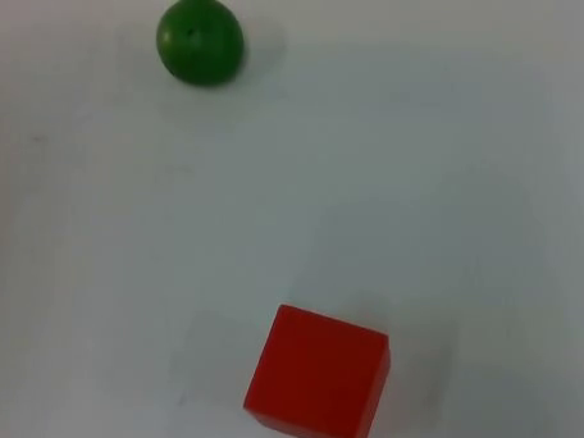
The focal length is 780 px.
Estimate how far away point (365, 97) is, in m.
0.425
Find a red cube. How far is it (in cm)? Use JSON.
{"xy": [318, 379], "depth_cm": 32.5}
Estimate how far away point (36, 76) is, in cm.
44.1
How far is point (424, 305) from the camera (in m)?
0.386
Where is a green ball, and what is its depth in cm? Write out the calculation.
Pixel: (199, 40)
Opposite edges: (156, 44), (246, 44)
Apparent span = 246 - 156 = 90 px
True span ≈ 4.6 cm
Distance from the camera = focal length · true span / apparent span = 780 · 4.6 / 90 = 39.9 cm
